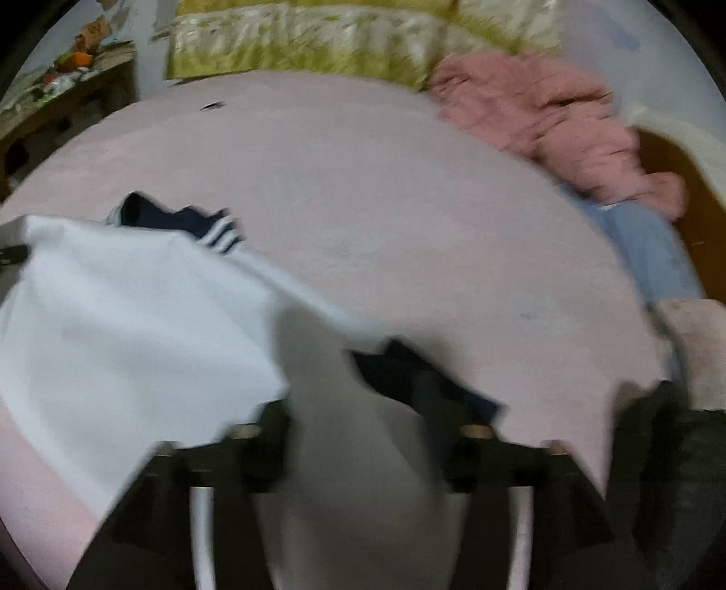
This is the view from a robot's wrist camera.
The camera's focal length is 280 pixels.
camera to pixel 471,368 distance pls 203 mm
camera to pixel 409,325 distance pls 216 mm
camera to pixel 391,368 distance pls 183 mm
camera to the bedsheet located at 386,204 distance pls 307 mm
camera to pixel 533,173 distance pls 540 mm
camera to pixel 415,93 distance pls 783 mm
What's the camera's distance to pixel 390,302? 226 mm
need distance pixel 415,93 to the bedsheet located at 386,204 822 mm
